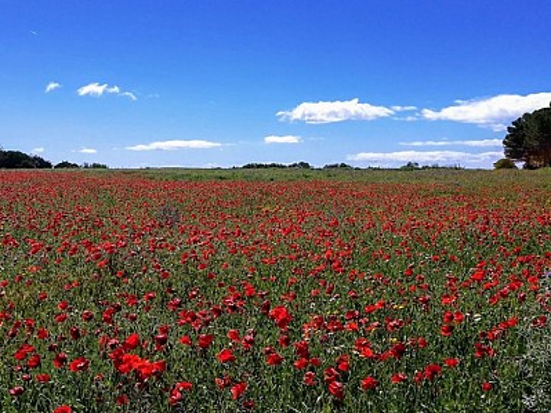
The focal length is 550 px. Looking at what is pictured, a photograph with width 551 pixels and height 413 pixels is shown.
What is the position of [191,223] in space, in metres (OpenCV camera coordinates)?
(-1.85, 0.36, 11.87)

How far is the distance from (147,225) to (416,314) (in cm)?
692

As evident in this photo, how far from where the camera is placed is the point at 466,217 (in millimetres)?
12612

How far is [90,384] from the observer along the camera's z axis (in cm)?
391

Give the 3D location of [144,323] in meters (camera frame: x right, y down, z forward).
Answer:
(-1.27, 1.12, 5.26)

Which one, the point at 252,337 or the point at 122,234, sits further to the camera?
the point at 122,234

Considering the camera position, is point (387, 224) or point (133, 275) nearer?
point (133, 275)

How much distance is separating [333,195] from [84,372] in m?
15.0

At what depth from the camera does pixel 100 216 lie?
12.5 meters

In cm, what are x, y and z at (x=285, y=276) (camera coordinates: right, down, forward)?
(11, 91, 719)

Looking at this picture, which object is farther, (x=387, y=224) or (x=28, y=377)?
(x=387, y=224)

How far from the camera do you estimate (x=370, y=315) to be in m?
5.73

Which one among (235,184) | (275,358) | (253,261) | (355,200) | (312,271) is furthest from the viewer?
(235,184)

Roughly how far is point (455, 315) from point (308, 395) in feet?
4.82

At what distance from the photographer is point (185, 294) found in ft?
21.4

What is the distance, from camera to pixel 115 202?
1613cm

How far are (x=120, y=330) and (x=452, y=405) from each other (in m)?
2.74

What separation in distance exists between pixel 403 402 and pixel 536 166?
2934 inches

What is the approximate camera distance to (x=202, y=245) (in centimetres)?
889

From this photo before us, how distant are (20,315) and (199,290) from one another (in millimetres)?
2021

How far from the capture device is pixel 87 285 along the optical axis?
6739mm

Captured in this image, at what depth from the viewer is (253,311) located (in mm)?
5822

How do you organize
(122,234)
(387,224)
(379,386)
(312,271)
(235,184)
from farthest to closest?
(235,184)
(387,224)
(122,234)
(312,271)
(379,386)
